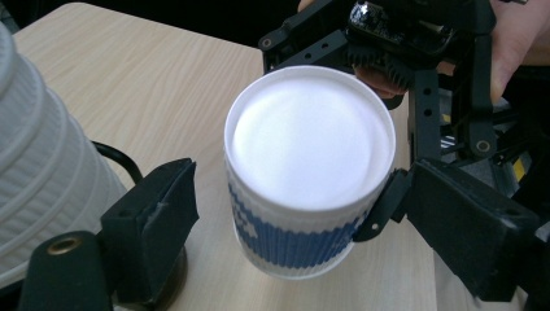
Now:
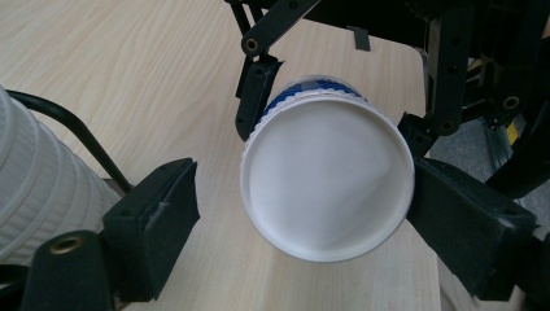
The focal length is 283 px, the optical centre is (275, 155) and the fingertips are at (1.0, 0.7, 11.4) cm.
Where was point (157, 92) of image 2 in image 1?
[183, 129]
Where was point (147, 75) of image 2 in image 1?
[175, 113]
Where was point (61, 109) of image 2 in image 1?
[120, 153]
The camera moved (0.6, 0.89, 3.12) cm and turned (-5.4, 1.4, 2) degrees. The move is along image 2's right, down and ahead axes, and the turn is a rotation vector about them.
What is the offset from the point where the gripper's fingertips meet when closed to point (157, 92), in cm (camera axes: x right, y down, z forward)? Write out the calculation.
Same point in image 1: (183, 129)
Lens distortion: small
Corrected for the turn = (183, 129) rotated by (5.4, -1.4, -2) degrees = (173, 105)
Shift in x = 173 - 157 = 16 px
Pixels from centre = 173 - 275 = -102 px
Depth = (focal length * move right - pixels from centre * move ahead) / shift = (283 * 0.6 - (-102) * 3.12) / 16 = (169.8 - (-318.24)) / 16 = 488.04 / 16 = 30.5 cm
Right of the camera = (x - centre x) * depth / focal length = (157 - 275) * 30.5 / 283 = -12.7 cm
Down from the camera = (y - centre y) * depth / focal length = (92 - 155) * 30.5 / 283 = -6.8 cm
From the fingertips = (right, down, depth) - fingertips = (-12.7, -6.8, 30.5) - (1.0, 0.7, 11.4) = (-13.7, -7.5, 19.1) cm
Would closing now pinch that exact spot? no
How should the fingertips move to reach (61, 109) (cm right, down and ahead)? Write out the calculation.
Same point in image 1: (120, 153)
Lens distortion: small
Corrected for the turn = (120, 153) rotated by (5.4, -1.4, -2) degrees = (110, 132)
Shift in x = 110 - 61 = 49 px
Pixels from centre = 110 - 275 = -165 px
Depth = (focal length * move right - pixels from centre * move ahead) / shift = (283 * 0.6 - (-165) * 3.12) / 49 = (169.8 - (-514.8)) / 49 = 684.6 / 49 = 14.0 cm
Right of the camera = (x - centre x) * depth / focal length = (61 - 275) * 14.0 / 283 = -10.6 cm
Down from the camera = (y - centre y) * depth / focal length = (109 - 155) * 14.0 / 283 = -2.3 cm
From the fingertips = (right, down, depth) - fingertips = (-10.6, -2.3, 14.0) - (1.0, 0.7, 11.4) = (-11.6, -3.0, 2.6) cm
Would closing now pinch that exact spot? no
